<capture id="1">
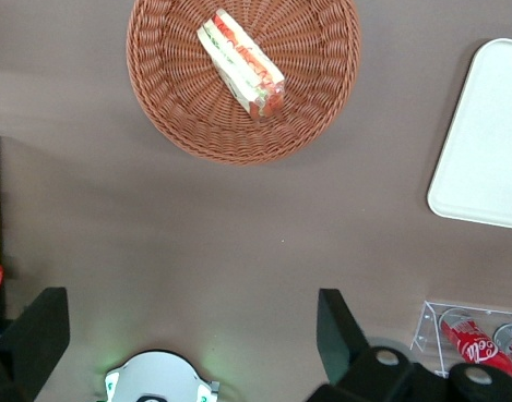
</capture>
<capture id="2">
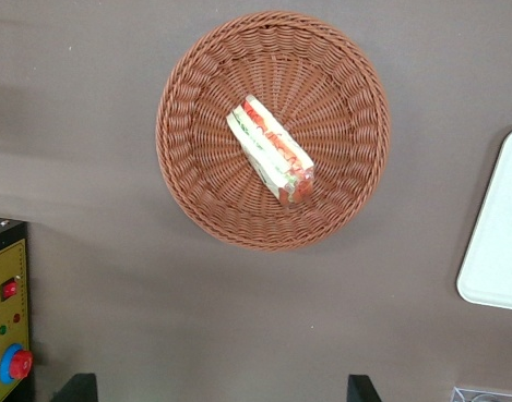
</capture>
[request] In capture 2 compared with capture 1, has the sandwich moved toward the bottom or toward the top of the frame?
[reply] Toward the bottom.
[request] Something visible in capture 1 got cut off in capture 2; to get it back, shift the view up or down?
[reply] Down.
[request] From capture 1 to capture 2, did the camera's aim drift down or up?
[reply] Up.
